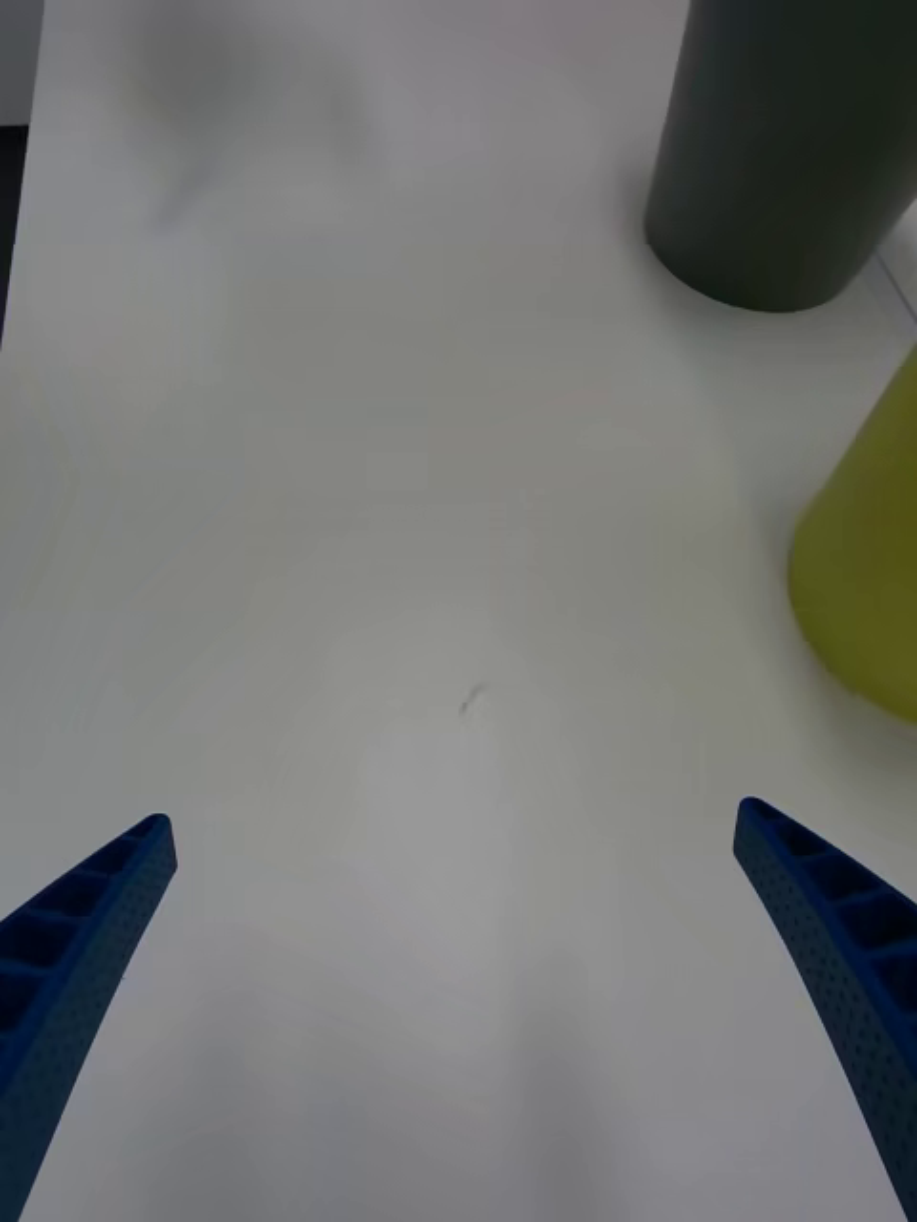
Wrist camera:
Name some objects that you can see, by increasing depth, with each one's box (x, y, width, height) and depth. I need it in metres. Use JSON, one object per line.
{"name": "yellow cup", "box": [789, 349, 128, 373], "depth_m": 0.347}
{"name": "dark green cup", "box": [644, 0, 273, 311], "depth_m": 0.407}

